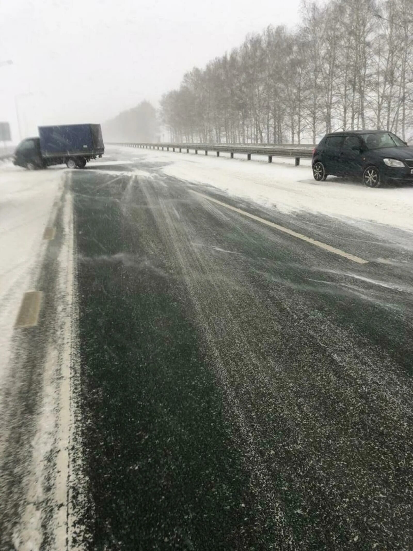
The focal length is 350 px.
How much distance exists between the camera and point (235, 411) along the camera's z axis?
2074mm

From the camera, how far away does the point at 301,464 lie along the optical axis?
1.71m

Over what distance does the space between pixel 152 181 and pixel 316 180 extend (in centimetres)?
639

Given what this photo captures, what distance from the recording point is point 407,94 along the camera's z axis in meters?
30.1

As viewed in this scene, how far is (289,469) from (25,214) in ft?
30.3

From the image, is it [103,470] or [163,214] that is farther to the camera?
[163,214]

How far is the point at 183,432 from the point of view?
6.26 ft

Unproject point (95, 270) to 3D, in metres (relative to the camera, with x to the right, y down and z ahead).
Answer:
(-1.43, -0.06, 4.57)

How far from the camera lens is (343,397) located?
218 centimetres

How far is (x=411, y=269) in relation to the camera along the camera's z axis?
14.1ft

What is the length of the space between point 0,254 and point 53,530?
16.6 ft

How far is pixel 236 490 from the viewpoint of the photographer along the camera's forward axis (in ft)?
5.19

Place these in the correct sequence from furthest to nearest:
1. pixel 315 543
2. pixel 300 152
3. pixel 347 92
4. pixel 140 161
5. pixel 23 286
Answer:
pixel 347 92 > pixel 140 161 > pixel 300 152 > pixel 23 286 > pixel 315 543

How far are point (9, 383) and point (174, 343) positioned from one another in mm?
1177

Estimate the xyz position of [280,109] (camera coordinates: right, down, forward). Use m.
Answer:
(9.48, -21.10, 45.03)

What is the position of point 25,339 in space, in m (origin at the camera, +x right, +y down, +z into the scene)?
(-1.53, 0.54, 2.99)

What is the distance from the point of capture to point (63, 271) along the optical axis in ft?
15.2

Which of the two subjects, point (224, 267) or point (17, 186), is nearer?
point (224, 267)

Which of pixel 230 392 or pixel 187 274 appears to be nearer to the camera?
pixel 230 392

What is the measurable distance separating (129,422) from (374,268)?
11.8 ft

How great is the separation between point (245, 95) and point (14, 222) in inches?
2026

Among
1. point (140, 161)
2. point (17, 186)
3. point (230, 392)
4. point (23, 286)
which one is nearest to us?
point (230, 392)

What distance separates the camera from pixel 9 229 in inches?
293
